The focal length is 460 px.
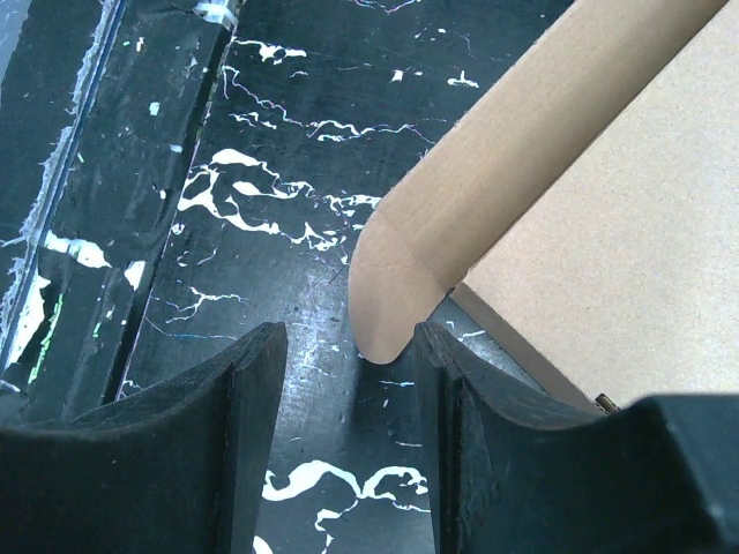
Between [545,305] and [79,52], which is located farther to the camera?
[79,52]

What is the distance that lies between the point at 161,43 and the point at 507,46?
0.640ft

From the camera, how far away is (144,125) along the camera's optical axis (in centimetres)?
25.4

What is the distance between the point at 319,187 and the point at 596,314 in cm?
14.5

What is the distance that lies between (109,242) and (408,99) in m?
0.179

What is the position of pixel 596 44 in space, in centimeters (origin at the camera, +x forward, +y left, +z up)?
(20.4, -10.2, 10.7)

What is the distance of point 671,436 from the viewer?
0.033m

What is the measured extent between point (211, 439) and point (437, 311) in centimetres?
15.1

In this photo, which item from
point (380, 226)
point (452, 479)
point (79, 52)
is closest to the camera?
point (452, 479)

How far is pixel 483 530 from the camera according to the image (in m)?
0.076

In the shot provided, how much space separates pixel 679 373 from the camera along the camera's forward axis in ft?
0.495

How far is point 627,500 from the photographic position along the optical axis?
3.8cm

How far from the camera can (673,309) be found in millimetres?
153

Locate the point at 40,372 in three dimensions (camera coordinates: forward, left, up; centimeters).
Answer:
(24.1, 17.7, -4.9)

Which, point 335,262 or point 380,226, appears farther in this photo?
point 335,262

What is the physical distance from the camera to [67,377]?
240 mm

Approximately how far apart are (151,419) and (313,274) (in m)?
0.168

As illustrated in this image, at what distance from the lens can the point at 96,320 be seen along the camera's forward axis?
0.795 feet

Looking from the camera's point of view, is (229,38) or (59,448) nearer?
(59,448)

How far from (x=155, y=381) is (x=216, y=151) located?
0.411 ft

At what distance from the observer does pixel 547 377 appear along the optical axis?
0.589 ft

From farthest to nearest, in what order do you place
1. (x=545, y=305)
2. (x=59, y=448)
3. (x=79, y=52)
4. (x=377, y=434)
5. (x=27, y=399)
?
(x=79, y=52)
(x=27, y=399)
(x=377, y=434)
(x=545, y=305)
(x=59, y=448)

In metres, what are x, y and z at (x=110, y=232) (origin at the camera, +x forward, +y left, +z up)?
(0.248, 0.143, 0.027)
